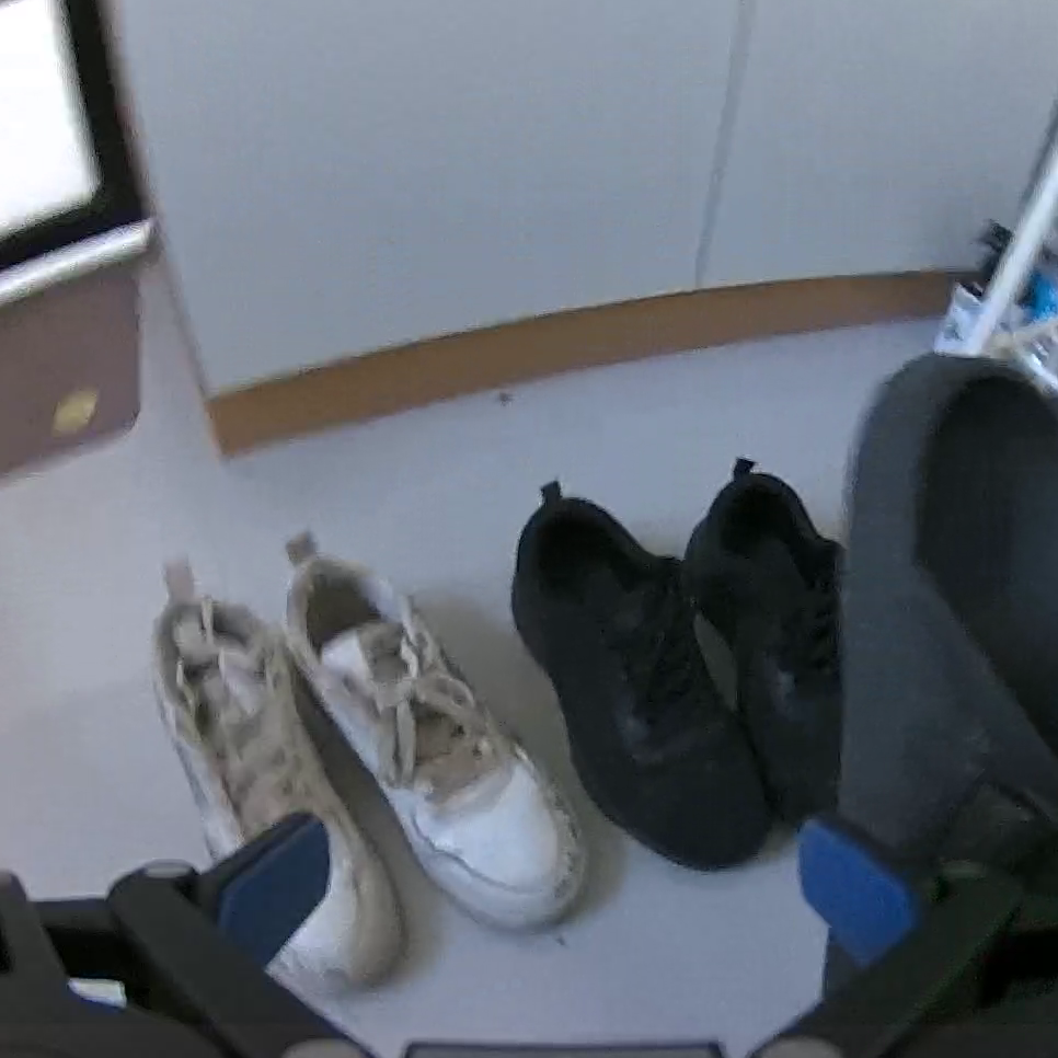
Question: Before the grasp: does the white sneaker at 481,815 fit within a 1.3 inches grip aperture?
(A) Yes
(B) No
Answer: B

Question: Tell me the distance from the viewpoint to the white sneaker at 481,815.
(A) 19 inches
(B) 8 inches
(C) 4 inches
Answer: A

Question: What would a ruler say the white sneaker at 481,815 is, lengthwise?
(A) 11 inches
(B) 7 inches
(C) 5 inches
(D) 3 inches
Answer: A

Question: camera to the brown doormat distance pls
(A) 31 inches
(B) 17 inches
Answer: A

